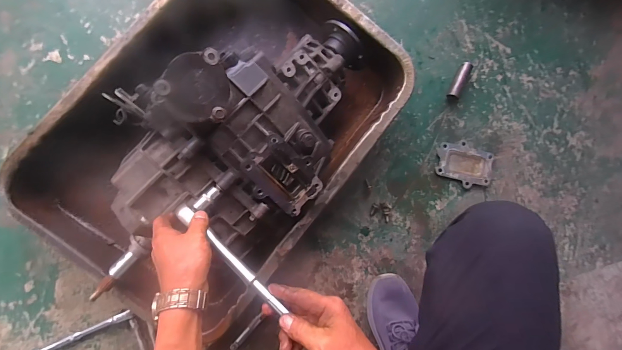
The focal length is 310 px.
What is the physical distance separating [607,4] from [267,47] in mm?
749

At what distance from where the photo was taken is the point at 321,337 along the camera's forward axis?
319 mm

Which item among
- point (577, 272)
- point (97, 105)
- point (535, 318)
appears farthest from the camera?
point (577, 272)

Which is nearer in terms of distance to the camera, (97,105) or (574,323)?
(97,105)

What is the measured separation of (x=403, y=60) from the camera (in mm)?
566

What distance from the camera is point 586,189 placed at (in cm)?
68.8

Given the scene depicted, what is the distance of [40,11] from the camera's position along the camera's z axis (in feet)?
1.928

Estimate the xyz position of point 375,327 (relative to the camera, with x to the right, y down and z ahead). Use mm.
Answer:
(129, 303, 613)

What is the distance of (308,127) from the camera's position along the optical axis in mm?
500

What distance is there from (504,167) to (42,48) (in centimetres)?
96.0

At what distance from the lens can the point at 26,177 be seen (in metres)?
0.500

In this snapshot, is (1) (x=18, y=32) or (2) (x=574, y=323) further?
(2) (x=574, y=323)

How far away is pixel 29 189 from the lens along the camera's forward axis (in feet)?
1.661

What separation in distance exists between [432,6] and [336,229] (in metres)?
0.524

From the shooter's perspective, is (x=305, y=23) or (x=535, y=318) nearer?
(x=535, y=318)

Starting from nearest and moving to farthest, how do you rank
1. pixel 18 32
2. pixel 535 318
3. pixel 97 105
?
1. pixel 535 318
2. pixel 97 105
3. pixel 18 32

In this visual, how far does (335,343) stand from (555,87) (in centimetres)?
73.7

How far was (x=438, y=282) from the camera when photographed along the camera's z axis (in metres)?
0.379

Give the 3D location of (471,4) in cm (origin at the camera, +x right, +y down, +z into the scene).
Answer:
(35.2, -37.4, 67.6)

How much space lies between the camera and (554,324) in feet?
1.138

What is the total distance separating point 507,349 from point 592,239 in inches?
21.09

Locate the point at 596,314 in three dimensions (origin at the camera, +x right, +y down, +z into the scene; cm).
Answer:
(64.1, 31.4, 68.6)

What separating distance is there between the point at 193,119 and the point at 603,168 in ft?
2.788
